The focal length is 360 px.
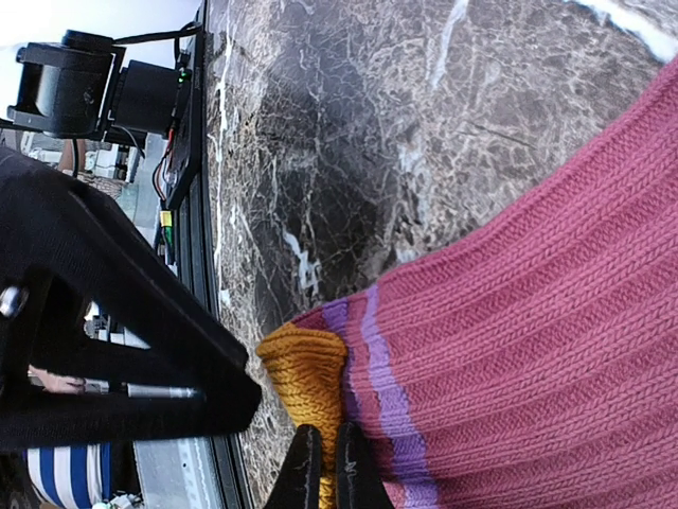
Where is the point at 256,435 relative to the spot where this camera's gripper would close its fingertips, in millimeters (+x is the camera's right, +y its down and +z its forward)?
(-32, 28, 52)

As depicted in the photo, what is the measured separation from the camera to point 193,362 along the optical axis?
0.076 metres

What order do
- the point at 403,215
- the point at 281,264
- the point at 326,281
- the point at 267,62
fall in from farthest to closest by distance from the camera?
the point at 267,62, the point at 281,264, the point at 326,281, the point at 403,215

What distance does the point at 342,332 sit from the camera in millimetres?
96

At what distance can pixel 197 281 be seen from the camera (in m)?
0.223

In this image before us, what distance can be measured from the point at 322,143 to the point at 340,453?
96 mm

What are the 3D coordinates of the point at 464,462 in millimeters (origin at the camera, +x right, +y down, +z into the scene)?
(28, 42, 62)

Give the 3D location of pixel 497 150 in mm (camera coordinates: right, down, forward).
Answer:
(36, -22, 69)

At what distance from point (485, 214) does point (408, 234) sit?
0.071ft

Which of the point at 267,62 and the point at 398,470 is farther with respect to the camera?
the point at 267,62

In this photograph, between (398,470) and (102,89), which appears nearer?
(398,470)

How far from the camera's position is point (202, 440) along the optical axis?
202 millimetres

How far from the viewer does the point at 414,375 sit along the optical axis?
7.3cm

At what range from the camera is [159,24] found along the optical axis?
16.22 inches

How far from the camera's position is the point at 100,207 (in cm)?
9.8

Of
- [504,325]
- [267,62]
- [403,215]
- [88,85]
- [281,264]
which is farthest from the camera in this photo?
[88,85]

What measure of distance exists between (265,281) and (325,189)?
0.163 ft

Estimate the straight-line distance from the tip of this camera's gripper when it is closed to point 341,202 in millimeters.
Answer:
70

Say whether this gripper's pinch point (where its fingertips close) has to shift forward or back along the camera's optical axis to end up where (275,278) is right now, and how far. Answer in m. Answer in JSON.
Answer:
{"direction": "forward", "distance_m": 0.046}

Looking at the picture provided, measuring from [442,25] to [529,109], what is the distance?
3.8 cm

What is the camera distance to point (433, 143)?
83 mm

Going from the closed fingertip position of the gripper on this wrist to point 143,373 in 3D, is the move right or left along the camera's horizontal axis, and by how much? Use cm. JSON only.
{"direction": "left", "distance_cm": 5.8}

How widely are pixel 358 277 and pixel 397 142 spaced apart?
1.52 inches

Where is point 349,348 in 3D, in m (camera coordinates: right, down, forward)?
(0.005, 0.024, 0.094)

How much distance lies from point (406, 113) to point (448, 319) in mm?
55

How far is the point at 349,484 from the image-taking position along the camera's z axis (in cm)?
6.6
